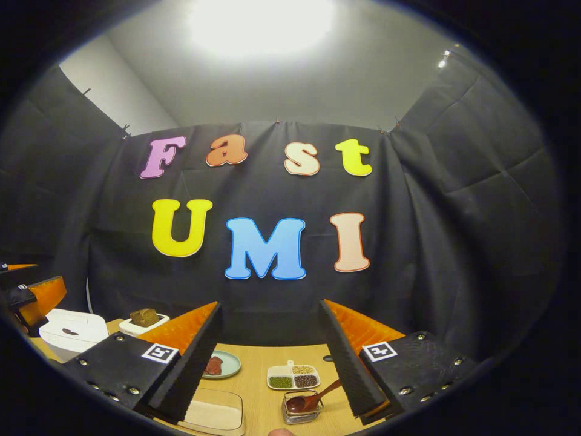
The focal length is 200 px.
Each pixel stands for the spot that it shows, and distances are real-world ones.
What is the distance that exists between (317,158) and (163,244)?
36.92 inches

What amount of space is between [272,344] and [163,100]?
9.087ft

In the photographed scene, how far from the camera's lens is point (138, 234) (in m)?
0.734

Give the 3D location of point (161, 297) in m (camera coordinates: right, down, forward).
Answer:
(-0.578, 0.416, 0.676)

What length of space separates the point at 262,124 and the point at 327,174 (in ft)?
1.820

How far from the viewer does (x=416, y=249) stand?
0.772 metres

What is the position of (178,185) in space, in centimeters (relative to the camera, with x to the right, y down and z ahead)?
(-55.1, -18.7, 84.7)

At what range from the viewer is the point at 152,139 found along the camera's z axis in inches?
34.91

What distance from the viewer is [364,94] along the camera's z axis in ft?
4.575

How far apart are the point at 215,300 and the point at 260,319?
0.214 meters

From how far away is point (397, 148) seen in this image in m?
1.098

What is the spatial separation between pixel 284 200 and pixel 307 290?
1.553 ft

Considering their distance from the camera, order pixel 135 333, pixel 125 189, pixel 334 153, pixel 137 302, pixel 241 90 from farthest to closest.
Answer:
pixel 241 90 → pixel 334 153 → pixel 125 189 → pixel 137 302 → pixel 135 333

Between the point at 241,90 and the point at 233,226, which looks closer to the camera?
the point at 233,226

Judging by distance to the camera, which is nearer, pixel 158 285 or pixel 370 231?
pixel 158 285

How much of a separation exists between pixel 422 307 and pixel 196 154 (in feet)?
4.521

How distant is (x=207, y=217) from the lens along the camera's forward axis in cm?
82.3

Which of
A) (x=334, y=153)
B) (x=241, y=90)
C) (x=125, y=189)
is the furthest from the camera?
(x=241, y=90)

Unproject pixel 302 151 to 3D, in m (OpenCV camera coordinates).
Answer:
(0.076, -0.419, 1.038)

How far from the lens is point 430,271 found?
64.2cm

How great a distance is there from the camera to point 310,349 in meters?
0.590

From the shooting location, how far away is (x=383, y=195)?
976 millimetres

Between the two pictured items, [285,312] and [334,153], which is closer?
[285,312]
